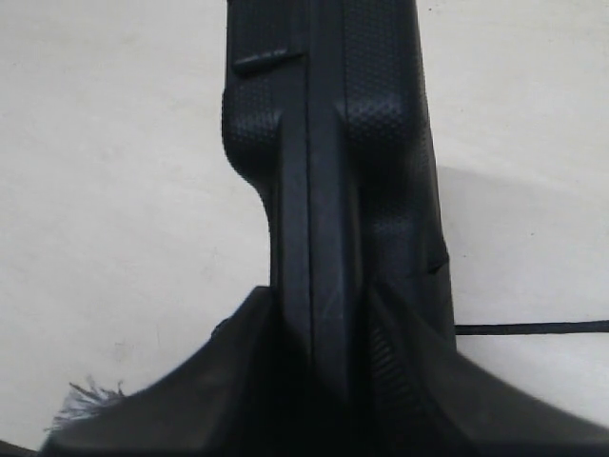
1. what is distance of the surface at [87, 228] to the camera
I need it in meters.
0.397 m
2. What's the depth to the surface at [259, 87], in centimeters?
11.7 cm
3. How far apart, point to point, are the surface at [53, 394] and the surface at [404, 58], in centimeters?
37.2 cm
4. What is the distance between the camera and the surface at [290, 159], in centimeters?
10.9 cm
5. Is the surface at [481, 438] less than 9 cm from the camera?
yes
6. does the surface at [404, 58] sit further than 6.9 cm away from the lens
yes
